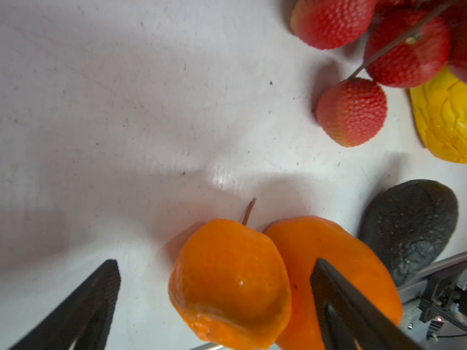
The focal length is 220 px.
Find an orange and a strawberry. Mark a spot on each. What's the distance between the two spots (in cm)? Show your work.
Orange: pixel (228, 285), depth ≈ 9.0 cm
Strawberry: pixel (333, 13), depth ≈ 10.0 cm
Offset in the image plane ≈ 11.9 cm
Depth offset = 10.0 - 9.0 = 1.0 cm
Straight-line distance = sqrt(offset in the image plane^2 + depth offset^2) = sqrt(11.9^2 + 1.0^2) = 11.9 cm
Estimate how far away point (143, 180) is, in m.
0.113
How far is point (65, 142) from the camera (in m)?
0.095
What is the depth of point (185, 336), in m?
0.149
